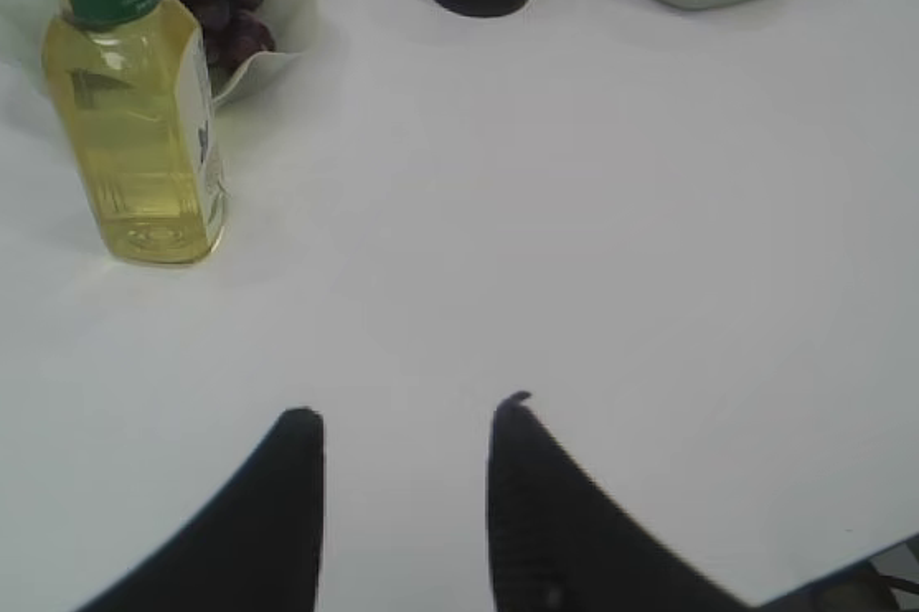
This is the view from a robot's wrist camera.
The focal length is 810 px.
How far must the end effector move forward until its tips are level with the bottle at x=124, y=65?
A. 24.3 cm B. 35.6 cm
A. 24.3 cm
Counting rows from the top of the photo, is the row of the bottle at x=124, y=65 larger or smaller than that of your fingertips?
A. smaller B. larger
A. smaller
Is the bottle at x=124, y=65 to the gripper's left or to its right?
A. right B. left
B. left
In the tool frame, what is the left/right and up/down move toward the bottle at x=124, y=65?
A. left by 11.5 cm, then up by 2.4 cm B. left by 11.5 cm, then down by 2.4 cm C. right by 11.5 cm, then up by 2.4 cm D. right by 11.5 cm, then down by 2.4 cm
A. left by 11.5 cm, then up by 2.4 cm
